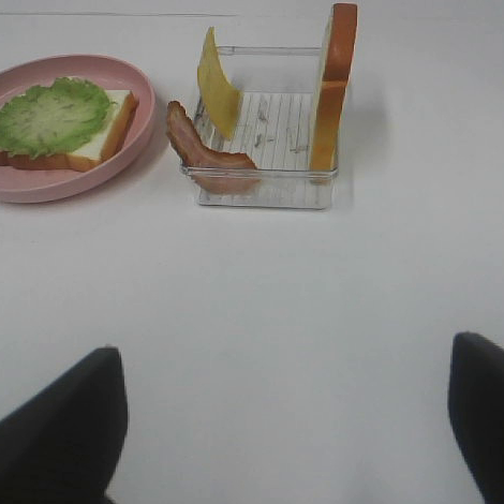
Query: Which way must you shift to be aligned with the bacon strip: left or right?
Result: Left
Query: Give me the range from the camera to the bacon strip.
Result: 45 cm
